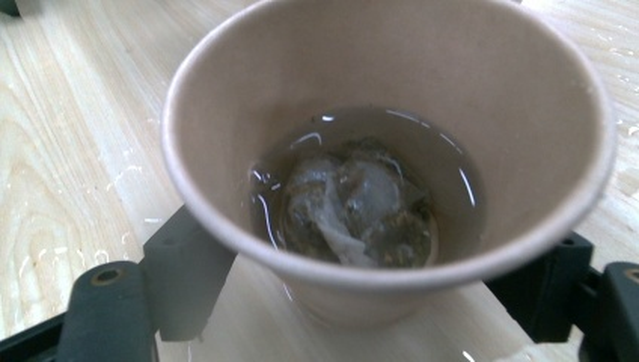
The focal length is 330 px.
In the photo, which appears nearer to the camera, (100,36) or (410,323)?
(410,323)

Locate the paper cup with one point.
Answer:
(385, 165)

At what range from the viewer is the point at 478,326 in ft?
0.354

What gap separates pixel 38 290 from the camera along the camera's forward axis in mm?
127

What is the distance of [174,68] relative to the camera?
0.204 m

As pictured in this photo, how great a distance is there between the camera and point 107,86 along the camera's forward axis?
0.654 ft

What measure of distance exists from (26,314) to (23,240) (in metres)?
0.036

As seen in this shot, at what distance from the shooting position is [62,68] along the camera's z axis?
0.700 ft

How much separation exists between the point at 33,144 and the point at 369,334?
19.7 cm

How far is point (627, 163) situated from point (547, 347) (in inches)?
3.90

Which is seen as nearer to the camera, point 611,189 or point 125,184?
point 611,189

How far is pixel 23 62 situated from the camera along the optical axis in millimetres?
221

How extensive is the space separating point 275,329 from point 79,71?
21.0cm

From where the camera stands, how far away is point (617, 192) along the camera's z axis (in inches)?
5.19

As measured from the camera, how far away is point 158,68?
20.6cm

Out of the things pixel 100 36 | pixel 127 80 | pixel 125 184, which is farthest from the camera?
pixel 100 36

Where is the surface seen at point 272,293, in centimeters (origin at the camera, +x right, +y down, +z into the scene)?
(-1.7, 4.1, 12.0)

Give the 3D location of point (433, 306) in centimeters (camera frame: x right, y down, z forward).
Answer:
(3.9, 4.4, 11.3)
